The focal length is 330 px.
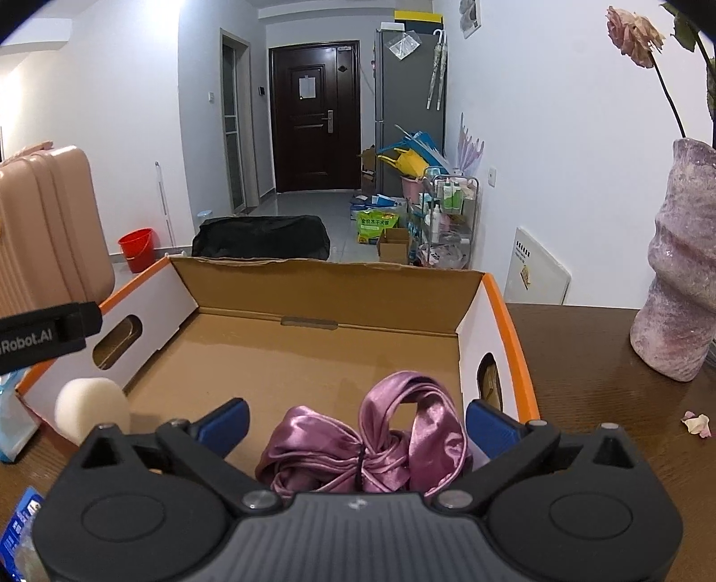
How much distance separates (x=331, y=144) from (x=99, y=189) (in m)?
2.86

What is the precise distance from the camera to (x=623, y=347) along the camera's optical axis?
284 mm

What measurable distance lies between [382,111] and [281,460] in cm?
270.1

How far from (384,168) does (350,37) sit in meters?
2.38

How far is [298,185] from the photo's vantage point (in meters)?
4.18

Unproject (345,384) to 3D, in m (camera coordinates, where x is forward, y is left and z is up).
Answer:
(0.264, 0.011, -0.049)

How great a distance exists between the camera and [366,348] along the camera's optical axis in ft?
0.98

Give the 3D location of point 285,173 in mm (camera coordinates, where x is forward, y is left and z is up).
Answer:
(4087, 988, 2016)

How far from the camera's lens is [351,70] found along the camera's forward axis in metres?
3.27

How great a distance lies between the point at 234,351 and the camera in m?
0.29

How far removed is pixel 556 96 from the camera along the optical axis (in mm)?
707

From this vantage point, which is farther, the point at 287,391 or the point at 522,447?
the point at 287,391

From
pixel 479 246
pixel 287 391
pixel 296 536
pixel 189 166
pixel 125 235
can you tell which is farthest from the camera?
pixel 125 235

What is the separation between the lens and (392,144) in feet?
7.74

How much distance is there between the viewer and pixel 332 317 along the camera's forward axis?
12.50 inches

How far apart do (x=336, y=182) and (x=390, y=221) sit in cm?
221.9

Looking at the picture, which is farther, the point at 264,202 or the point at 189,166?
the point at 264,202

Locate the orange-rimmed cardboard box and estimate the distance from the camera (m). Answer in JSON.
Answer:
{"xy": [510, 334], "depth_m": 0.191}
